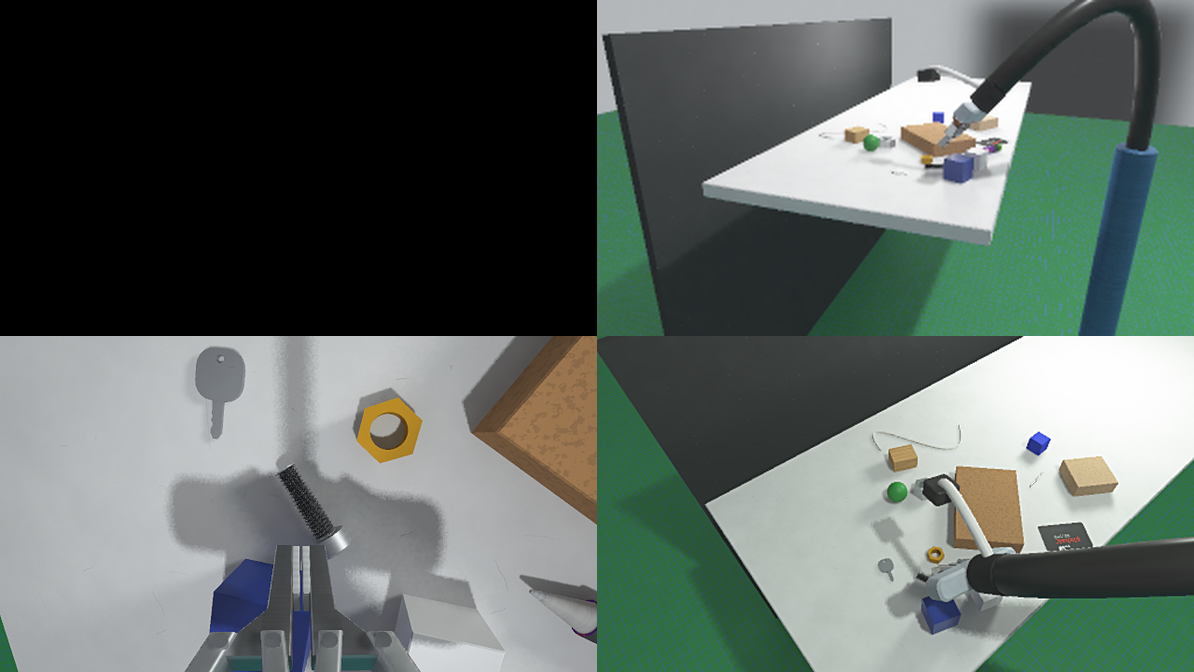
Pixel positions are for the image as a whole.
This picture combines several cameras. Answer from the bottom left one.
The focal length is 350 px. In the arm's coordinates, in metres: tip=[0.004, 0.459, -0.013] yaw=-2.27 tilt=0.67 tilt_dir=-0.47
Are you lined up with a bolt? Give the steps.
Bolt: at (315, 513)
Spot straight below the gripper: (316, 527)
Offset right in the image ≈ 0.000 m
Offset up in the image ≈ 0.006 m
Image right, in the arm's axes = (cos(yaw), sin(yaw)) = (cos(-2.27), sin(-2.27)) = (-0.644, -0.765)
Image up, in the arm's axes = (-sin(yaw), cos(yaw)) = (0.765, -0.644)
Move = offset right × image right + offset up × image up = 0.000 × (-0.644, -0.765) + 0.006 × (0.765, -0.644) = (0.005, -0.004) m
Goal = tip + move = (0.004, 0.459) + (0.005, -0.004) = (0.009, 0.455) m
Distance to move = √(0.005² + (-0.004)²) = 0.006 m
Lined up (within 0.02 m)? 0.006 < 0.02, so yes
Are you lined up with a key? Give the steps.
Key: at (220, 382)
Spot straight below the gripper: (316, 527)
Offset right in the image ≈ -0.050 m
Offset up in the image ≈ 0.070 m
Image right, in the arm's axes = (cos(yaw), sin(yaw)) = (cos(-2.27), sin(-2.27)) = (-0.644, -0.765)
Image up, in the arm's axes = (-sin(yaw), cos(yaw)) = (0.765, -0.644)
Move = offset right × image right + offset up × image up = -0.050 × (-0.644, -0.765) + 0.070 × (0.765, -0.644) = (0.086, -0.007) m
Goal = tip + move = (0.004, 0.459) + (0.086, -0.007) = (0.090, 0.452) m
Distance to move = √(0.086² + (-0.007)²) = 0.086 m
Lined up (within 0.02 m)? 0.086 ≥ 0.02, so no
